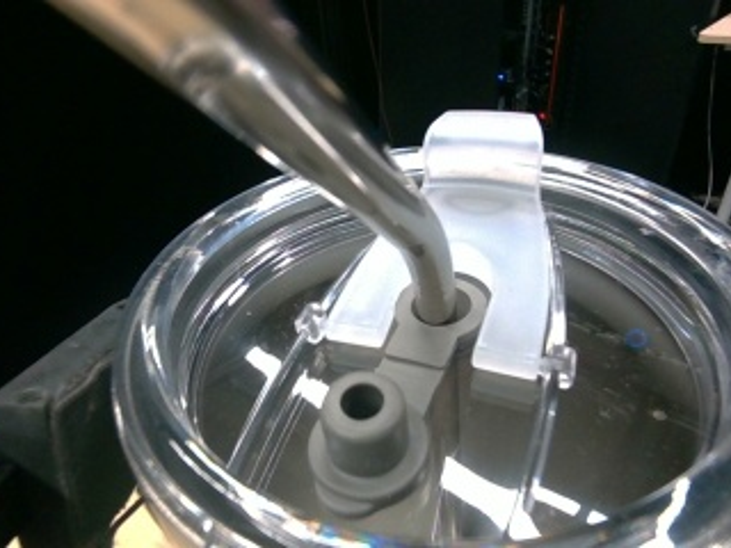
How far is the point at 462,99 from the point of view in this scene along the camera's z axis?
1702 millimetres

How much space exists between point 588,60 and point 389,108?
2.256 ft

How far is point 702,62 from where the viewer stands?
139.3cm

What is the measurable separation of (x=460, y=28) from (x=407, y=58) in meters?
0.198

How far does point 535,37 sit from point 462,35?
339 millimetres

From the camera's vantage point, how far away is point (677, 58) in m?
1.382

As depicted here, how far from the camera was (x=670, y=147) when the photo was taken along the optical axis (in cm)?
150.3

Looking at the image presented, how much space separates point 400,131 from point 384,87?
15.5cm

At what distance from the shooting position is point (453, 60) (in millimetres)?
1628

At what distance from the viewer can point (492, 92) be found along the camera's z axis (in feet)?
5.672

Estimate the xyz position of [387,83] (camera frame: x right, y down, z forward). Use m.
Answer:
(0.071, -0.614, 1.594)

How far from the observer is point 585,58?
163.7cm

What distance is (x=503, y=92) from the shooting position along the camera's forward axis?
72.43 inches

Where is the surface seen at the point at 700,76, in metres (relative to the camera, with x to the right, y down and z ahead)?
(0.985, -0.582, 1.423)

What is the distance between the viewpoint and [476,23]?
1589mm

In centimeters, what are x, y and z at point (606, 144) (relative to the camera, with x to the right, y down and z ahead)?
(84.3, -45.1, 170.6)
